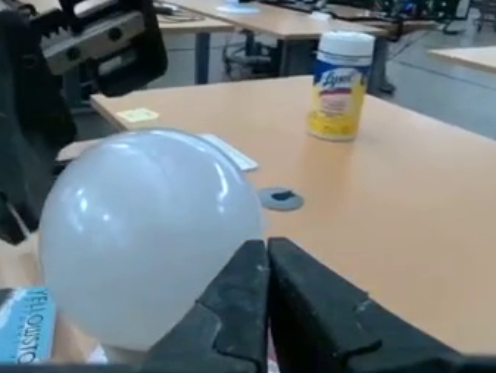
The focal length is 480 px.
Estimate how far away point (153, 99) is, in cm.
116.6
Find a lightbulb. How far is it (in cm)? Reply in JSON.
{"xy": [150, 215], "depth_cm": 11.2}
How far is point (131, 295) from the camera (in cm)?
10.9
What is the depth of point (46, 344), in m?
0.435
